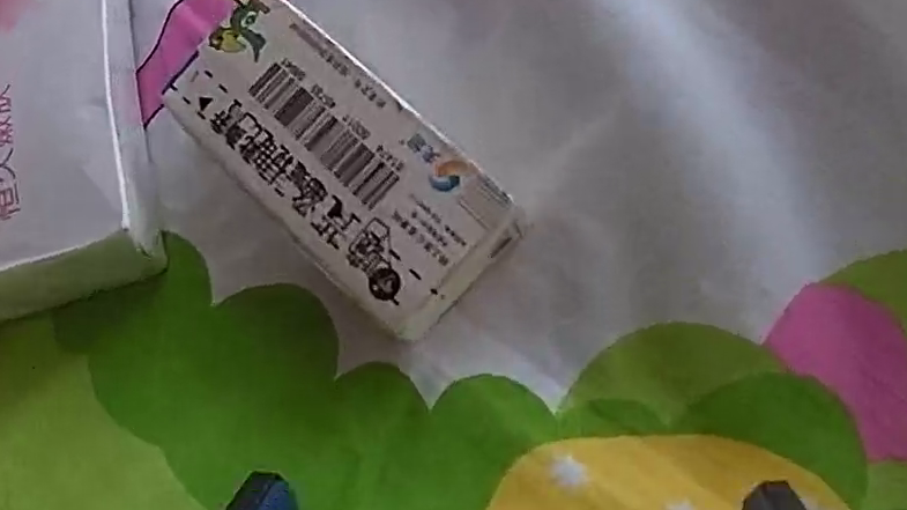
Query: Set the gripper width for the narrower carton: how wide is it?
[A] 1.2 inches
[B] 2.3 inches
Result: [A] 1.2 inches
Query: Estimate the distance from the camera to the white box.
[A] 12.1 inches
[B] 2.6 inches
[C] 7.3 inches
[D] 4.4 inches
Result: [D] 4.4 inches
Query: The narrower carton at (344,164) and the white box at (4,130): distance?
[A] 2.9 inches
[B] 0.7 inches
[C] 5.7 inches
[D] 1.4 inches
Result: [A] 2.9 inches
